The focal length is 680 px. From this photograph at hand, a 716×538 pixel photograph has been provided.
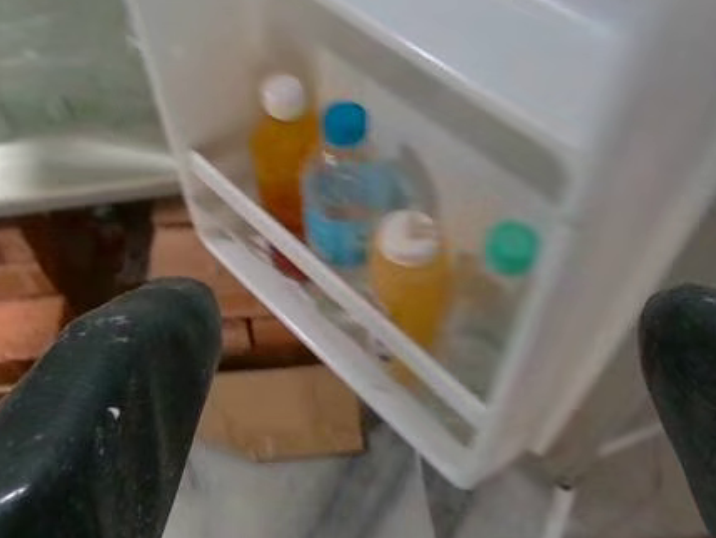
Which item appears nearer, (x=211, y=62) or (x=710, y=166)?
(x=710, y=166)

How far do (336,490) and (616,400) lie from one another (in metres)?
0.455

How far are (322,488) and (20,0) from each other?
1.981 feet

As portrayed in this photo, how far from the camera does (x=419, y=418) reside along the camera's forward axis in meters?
0.493

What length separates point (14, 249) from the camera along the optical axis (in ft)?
2.639

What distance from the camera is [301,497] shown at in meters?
0.810

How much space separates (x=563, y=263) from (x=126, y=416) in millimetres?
226

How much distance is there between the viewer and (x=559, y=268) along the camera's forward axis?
27.1cm

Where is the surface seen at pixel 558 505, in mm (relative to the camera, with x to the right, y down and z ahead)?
(208, 246, 697)

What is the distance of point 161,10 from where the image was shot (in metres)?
0.439

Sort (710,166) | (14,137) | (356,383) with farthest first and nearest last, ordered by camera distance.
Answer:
(14,137)
(356,383)
(710,166)

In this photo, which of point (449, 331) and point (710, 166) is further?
point (449, 331)

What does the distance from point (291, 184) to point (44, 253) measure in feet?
1.550

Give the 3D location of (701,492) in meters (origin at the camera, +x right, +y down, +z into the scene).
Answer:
(0.043, 0.028, 0.083)

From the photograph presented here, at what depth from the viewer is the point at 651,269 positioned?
33.2 centimetres

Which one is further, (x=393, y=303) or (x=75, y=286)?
(x=75, y=286)

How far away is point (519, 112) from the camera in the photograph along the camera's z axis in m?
0.243

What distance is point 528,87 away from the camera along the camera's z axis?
0.249 m

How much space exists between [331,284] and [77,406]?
414 millimetres

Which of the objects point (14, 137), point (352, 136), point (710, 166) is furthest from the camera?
point (14, 137)

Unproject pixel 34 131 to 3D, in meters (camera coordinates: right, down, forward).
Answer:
(-0.366, -0.156, 0.783)

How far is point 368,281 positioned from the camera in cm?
46.3

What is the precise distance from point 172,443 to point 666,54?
18.2 cm
